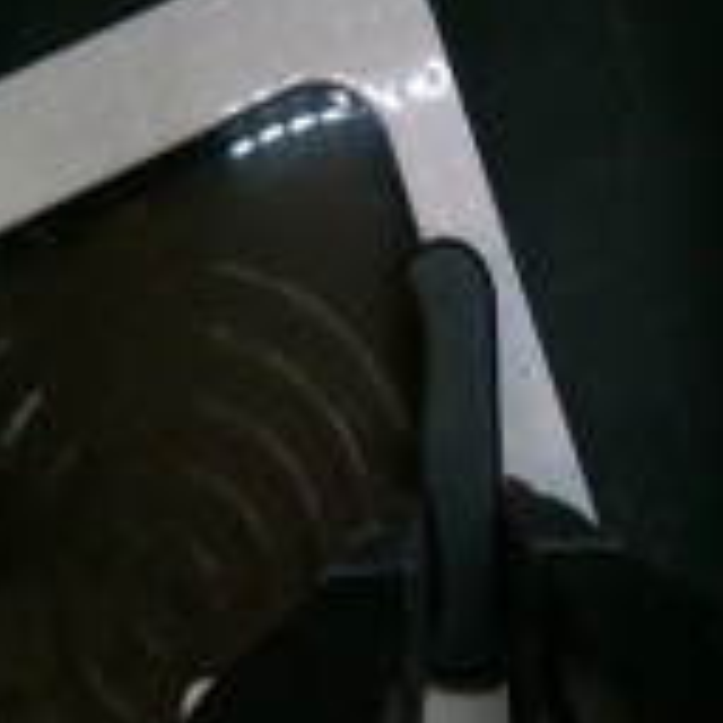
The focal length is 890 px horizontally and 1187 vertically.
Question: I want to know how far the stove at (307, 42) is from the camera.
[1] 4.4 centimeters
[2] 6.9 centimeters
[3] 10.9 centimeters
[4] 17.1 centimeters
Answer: 4

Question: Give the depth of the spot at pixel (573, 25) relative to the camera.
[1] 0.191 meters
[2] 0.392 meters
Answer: 1

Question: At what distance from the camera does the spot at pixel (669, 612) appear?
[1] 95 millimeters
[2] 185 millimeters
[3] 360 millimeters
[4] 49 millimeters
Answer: 1

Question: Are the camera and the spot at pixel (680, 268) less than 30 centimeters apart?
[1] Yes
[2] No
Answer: 1

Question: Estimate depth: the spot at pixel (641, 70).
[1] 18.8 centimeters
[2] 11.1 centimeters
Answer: 1

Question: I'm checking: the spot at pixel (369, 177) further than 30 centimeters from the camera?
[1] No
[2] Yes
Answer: 1

